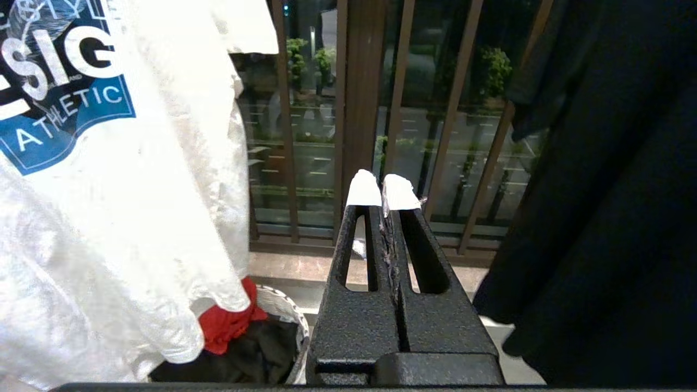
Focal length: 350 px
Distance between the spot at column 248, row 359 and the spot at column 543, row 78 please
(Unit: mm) 806 mm
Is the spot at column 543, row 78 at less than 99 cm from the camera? Yes
